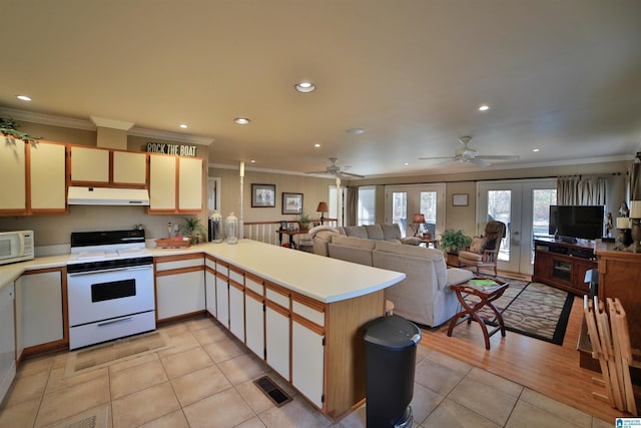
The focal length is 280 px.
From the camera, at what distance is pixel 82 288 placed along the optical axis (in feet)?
9.32

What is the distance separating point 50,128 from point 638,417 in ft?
20.0

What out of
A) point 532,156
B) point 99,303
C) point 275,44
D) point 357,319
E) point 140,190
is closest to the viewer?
point 275,44

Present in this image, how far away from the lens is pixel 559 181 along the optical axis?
561 cm

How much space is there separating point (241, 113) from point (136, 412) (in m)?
2.82

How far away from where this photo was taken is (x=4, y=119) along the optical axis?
2.78 metres

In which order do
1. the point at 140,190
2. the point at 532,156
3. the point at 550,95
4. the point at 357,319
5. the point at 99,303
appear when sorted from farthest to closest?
the point at 532,156 > the point at 140,190 > the point at 99,303 > the point at 550,95 > the point at 357,319

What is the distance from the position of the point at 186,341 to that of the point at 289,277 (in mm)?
1776

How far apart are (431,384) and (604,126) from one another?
368 cm

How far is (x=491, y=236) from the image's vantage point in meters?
6.13

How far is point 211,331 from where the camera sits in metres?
3.34

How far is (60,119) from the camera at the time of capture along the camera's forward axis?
10.4 feet

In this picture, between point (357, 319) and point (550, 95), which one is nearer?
point (357, 319)

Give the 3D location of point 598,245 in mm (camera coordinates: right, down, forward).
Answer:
(3055, 341, 3027)

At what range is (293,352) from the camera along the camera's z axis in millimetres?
2092

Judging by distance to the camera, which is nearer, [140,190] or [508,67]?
[508,67]

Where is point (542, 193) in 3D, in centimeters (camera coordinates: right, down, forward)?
(484, -44, 601)

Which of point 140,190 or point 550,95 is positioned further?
point 140,190

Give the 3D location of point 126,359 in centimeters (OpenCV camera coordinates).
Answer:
(-192, 144, 273)

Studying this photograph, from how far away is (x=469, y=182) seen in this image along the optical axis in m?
7.15

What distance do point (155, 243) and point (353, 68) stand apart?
131 inches

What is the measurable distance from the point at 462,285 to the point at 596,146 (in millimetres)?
3473

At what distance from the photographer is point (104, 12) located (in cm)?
141
